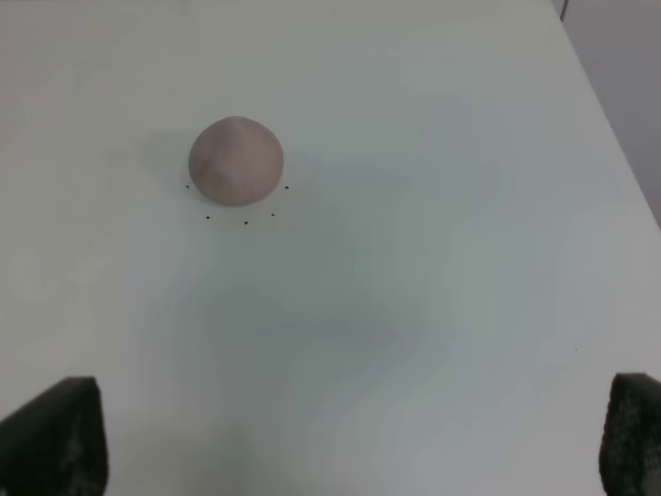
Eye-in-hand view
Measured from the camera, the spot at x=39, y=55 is 62.7 cm away.
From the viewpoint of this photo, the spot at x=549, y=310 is 46.0 cm away.
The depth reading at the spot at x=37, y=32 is 65.0 cm.
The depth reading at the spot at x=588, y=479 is 38.4 cm.
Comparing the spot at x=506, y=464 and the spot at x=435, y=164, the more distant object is the spot at x=435, y=164.
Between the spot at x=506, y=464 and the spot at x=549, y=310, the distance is 12.0 cm.
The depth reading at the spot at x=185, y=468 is 38.0 cm.
